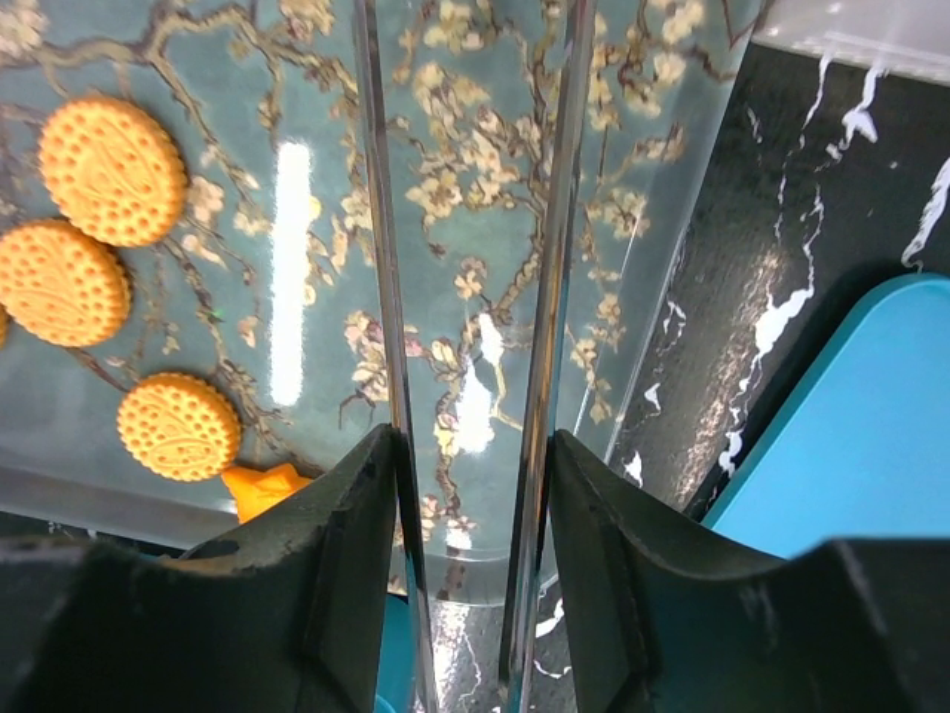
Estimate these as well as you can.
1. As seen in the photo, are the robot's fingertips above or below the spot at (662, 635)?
above
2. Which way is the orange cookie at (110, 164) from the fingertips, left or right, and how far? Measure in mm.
121 left
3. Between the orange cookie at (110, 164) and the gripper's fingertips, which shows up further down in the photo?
the gripper's fingertips
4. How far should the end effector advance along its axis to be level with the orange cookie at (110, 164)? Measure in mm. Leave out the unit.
93
